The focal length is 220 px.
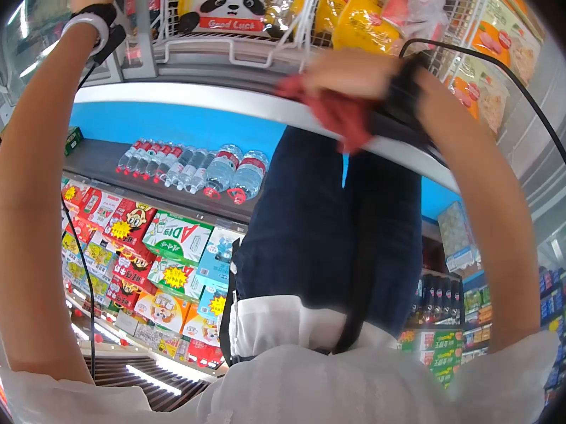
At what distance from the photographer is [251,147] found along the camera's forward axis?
49.44 inches

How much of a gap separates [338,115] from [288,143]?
280 millimetres

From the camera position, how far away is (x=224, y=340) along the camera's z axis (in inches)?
12.51

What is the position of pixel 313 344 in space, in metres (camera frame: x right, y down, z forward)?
(0.045, 0.186, 0.263)

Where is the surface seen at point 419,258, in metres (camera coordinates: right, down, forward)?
(0.283, 0.093, 0.379)

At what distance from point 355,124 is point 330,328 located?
258mm

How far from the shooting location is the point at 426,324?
91.6 centimetres

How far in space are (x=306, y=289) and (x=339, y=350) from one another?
0.341 feet

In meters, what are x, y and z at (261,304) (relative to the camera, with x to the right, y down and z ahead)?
(-0.030, 0.134, 0.293)

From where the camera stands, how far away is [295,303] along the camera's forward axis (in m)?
0.28

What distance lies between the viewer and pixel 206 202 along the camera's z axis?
1.12 metres

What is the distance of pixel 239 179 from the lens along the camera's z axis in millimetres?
1147

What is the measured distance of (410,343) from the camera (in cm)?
80.9

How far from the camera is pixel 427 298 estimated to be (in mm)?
1031

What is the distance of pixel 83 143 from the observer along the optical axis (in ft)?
4.21
